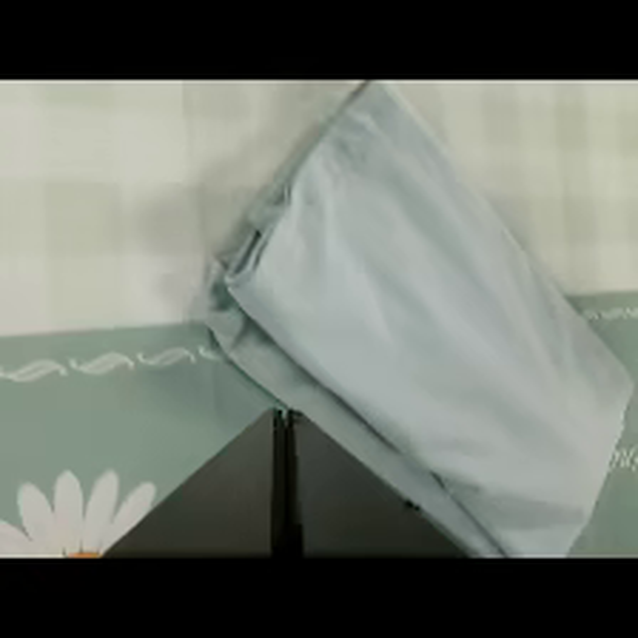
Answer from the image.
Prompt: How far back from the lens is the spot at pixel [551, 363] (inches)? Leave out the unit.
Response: 20.1

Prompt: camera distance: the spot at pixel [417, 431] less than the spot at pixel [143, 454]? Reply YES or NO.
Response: NO

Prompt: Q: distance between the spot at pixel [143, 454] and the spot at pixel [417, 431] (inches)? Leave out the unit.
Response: 7.1

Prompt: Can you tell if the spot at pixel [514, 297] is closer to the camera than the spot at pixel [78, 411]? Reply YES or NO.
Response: NO

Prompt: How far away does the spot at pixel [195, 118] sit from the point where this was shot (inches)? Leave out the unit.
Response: 15.0

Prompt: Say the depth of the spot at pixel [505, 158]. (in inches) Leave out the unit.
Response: 19.8

